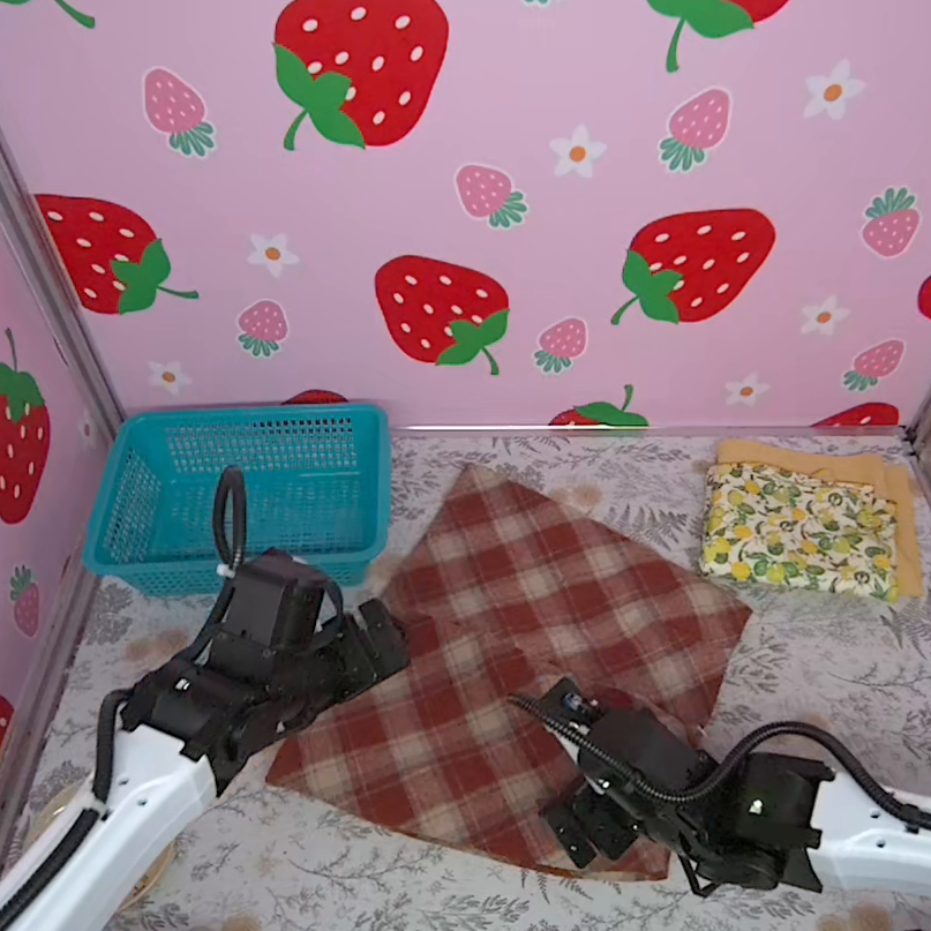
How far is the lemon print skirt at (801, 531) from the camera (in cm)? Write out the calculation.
Actual size ≈ 24.5 cm
Opposite edges: (705, 516), (897, 546)
Size in pixels = √((897 − 705)² + (546 − 516)²) = 194 px
Focal length ≈ 840 px
Distance from the camera = focal length × actual size / size in pixels = 840 × 24.5 / 194 = 106.1 cm
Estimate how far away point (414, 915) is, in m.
0.824
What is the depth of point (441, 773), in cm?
89.8
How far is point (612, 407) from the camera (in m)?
1.253
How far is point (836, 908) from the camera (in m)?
0.829
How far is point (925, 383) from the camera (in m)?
1.232
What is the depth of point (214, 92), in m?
0.905
